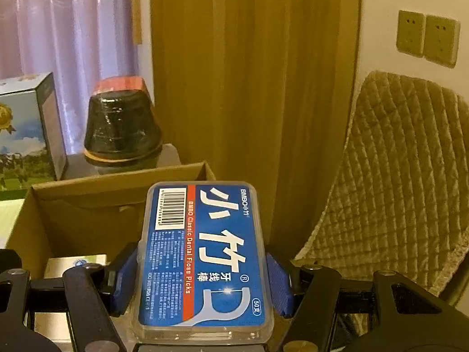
In the depth comparison of the brown cardboard box at <94, 213> and the blue label, the closer one is the blue label.
A grasp on the blue label requires a jaw opening of about 4 centimeters.
The depth of the quilted tan cover is 50 centimeters.
